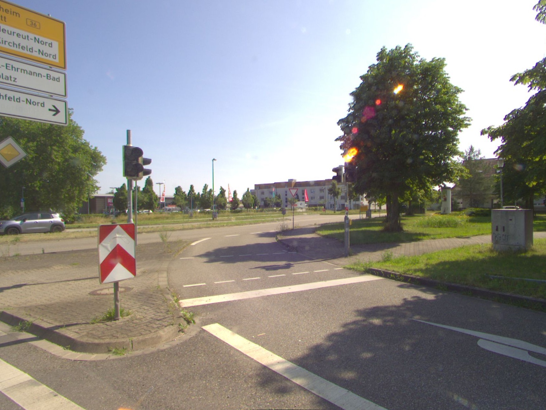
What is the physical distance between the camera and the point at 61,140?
137ft

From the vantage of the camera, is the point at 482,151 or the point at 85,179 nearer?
the point at 85,179

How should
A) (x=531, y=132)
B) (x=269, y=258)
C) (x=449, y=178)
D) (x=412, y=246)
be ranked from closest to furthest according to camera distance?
(x=531, y=132) < (x=269, y=258) < (x=412, y=246) < (x=449, y=178)

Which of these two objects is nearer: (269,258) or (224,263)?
(224,263)

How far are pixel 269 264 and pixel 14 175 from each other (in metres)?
42.9

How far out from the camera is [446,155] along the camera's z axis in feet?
50.9

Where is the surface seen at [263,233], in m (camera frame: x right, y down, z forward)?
(-0.63, 2.00, 24.40)

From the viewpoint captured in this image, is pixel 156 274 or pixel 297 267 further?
pixel 297 267

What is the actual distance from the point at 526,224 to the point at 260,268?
26.7ft

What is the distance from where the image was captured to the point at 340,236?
1659cm

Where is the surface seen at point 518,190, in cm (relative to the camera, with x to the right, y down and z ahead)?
(2506, -140, 3340)

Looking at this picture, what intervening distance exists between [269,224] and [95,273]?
1051 inches

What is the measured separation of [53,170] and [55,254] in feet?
128

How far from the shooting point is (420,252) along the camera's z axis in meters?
11.3

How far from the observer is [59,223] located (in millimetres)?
24852

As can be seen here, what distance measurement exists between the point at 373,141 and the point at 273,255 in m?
8.45

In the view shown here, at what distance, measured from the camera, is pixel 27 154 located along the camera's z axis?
9.28 metres

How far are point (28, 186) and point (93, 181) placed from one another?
23.1ft

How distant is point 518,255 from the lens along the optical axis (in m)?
9.09

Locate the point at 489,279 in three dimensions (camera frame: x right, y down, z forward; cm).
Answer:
(432, 144, 652)

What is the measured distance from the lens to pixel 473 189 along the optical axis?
57108mm

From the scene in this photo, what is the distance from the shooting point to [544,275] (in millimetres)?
6811

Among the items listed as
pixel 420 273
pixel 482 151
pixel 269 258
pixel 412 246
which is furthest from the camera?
pixel 482 151
